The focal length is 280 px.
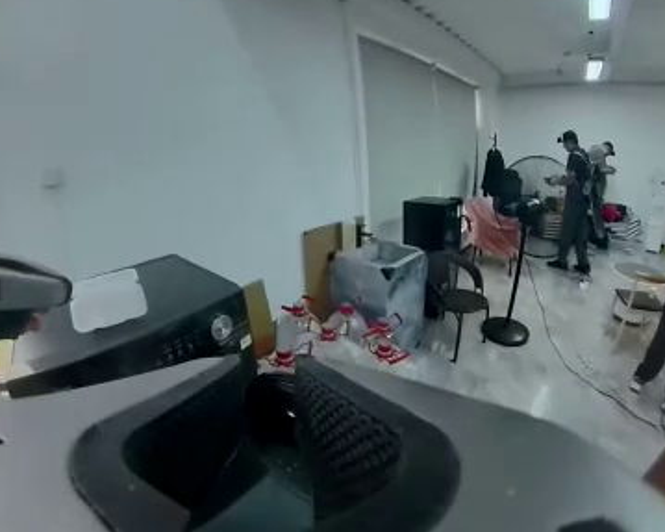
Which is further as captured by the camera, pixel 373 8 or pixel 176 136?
pixel 373 8

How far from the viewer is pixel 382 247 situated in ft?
7.58

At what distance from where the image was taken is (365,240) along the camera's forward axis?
2.25 meters

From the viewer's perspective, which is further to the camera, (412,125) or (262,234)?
(412,125)

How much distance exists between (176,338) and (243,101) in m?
1.33

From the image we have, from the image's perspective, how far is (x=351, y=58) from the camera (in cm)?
181.9

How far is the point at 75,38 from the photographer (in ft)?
2.03

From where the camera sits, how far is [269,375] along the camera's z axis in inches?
28.46

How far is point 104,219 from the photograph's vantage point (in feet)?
3.24

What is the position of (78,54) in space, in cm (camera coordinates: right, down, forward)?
(-107.4, -89.9, 66.3)

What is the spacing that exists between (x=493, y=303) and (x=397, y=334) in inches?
63.98

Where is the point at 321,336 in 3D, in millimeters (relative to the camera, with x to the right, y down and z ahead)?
(-46, 330, 1326)

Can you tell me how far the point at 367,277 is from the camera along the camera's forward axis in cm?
186.4

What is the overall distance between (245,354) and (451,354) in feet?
6.37

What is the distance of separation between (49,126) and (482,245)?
439.2 cm

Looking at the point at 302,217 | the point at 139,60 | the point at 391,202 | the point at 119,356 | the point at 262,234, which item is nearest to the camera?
the point at 119,356

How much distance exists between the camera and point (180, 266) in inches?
35.46

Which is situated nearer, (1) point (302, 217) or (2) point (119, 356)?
(2) point (119, 356)

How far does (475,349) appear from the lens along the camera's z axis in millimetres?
2291

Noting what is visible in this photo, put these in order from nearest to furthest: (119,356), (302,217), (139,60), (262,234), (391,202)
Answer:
(119,356), (139,60), (262,234), (302,217), (391,202)

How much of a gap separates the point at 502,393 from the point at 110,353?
2230mm

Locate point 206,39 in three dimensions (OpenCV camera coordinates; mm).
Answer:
(-616, -1183, 1056)

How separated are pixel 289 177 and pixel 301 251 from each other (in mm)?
519
